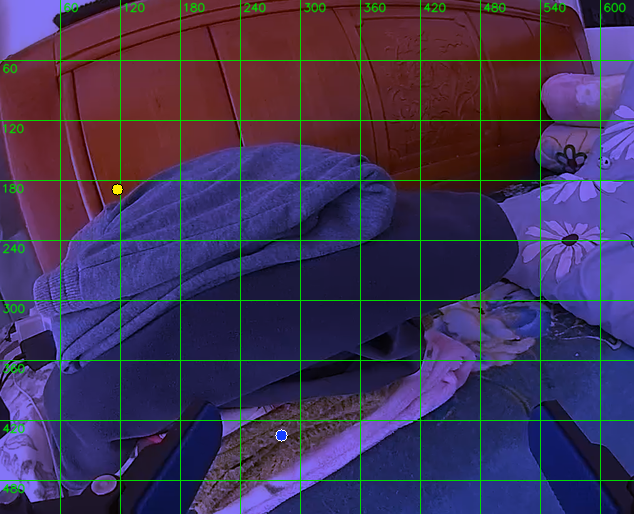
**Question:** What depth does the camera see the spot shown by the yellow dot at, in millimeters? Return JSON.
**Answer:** {"result_mm": 582}

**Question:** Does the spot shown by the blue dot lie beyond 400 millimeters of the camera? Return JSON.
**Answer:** {"result": false}

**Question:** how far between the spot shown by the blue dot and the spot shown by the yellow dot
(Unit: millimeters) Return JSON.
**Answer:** {"result_mm": 507}

